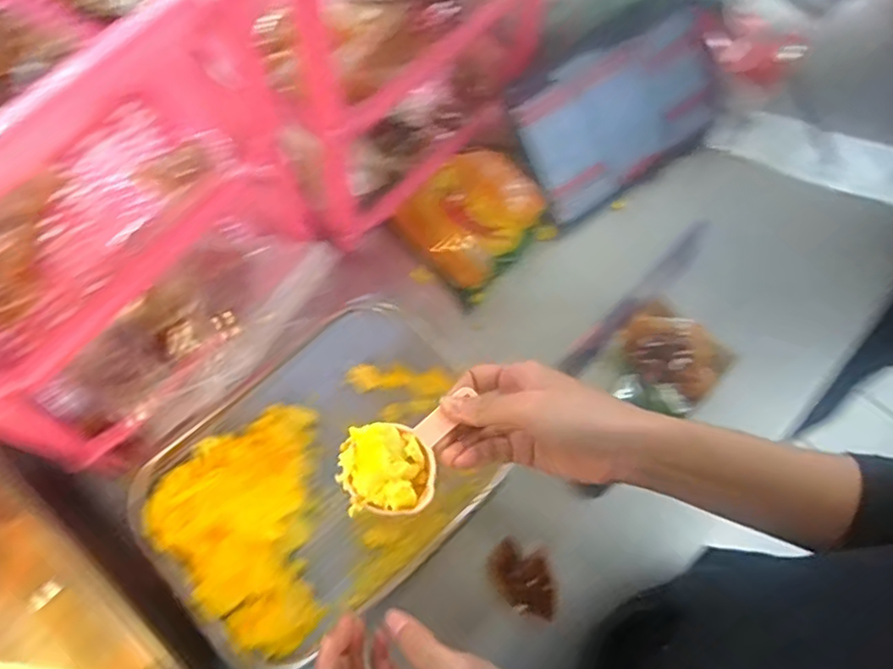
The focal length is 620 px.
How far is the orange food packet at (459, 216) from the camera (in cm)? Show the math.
Edge pixels: (426, 264), (522, 169)
Real size ~ 13.7 cm
Size in pixels = sqrt((522 - 426)**2 + (264 - 169)**2) = 135 px
Depth = focal length * real size / size in pixels = 620 * 13.7 / 135 = 62.9 cm
